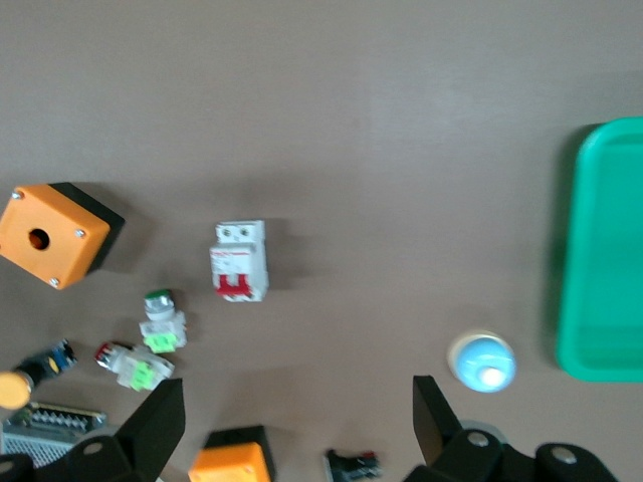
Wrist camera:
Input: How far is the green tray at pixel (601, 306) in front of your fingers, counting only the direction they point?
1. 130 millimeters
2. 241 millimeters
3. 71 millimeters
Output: 2. 241 millimeters
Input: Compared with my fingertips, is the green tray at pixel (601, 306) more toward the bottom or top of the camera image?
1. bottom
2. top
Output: 2. top
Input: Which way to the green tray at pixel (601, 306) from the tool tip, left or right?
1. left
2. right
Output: 2. right
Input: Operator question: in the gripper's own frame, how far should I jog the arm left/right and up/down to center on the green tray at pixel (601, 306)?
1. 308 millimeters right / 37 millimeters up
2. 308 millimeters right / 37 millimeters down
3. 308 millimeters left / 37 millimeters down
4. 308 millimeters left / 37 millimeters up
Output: 2. 308 millimeters right / 37 millimeters down
